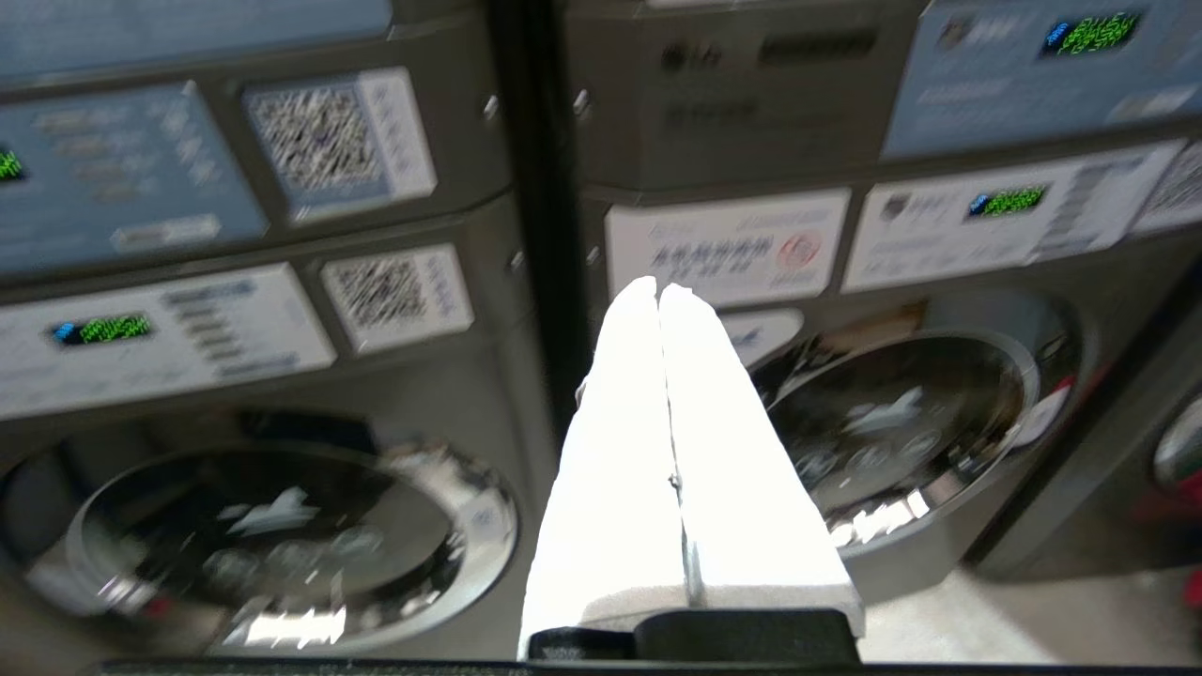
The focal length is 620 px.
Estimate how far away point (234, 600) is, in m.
0.786
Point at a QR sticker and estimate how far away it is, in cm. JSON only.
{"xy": [398, 292], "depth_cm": 49.7}
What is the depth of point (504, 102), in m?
0.439
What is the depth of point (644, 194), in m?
0.468
